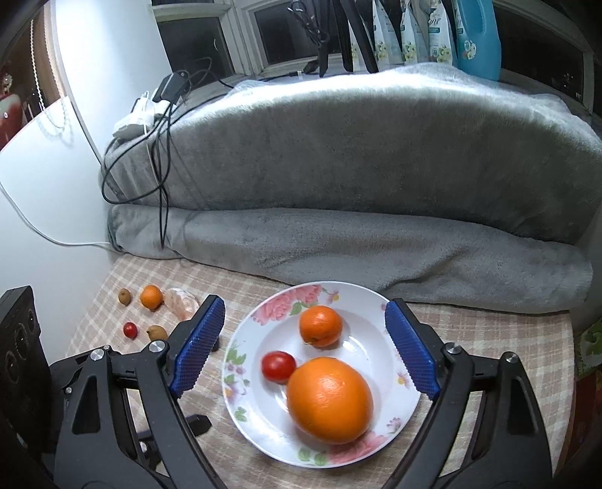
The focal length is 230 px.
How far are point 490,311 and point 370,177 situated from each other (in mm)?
203

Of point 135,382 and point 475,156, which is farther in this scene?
point 475,156

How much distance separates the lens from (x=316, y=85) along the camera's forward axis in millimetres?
180

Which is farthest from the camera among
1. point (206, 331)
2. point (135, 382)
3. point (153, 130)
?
point (153, 130)

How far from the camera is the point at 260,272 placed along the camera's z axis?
28.7cm

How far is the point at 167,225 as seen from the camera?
33.9cm

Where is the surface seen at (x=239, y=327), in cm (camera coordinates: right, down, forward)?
(-6.2, 9.0, 21.5)

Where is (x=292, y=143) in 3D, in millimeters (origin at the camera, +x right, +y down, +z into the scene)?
(-9, -89, 207)

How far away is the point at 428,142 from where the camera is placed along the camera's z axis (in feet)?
0.52

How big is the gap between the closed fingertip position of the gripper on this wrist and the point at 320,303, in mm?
106

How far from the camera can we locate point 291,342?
22.1 centimetres

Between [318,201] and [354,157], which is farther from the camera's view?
[318,201]

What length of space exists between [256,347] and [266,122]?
0.718 feet

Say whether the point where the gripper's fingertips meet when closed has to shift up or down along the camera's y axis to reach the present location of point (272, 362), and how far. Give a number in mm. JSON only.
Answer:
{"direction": "down", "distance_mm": 75}

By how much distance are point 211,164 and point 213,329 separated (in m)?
0.22

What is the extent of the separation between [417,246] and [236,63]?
3.312ft

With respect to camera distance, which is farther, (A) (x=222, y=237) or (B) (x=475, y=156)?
(A) (x=222, y=237)

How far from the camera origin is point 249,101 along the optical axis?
0.649 ft

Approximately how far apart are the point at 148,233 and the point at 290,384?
374 mm

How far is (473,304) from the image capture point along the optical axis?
189 millimetres

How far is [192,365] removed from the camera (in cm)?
7.2

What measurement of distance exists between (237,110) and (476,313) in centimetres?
33.1

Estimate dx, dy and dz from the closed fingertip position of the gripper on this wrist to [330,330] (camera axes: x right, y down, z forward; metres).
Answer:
(0.024, 0.045, 0.063)

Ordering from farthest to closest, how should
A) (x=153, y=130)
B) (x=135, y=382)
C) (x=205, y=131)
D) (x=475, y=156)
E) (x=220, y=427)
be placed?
(x=153, y=130), (x=205, y=131), (x=220, y=427), (x=475, y=156), (x=135, y=382)

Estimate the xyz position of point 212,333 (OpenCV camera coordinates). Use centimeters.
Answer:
(-4.2, 4.5, 9.7)

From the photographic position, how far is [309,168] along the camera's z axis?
22.2 cm

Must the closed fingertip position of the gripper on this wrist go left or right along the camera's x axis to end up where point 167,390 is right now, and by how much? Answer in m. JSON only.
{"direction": "left", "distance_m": 0.042}
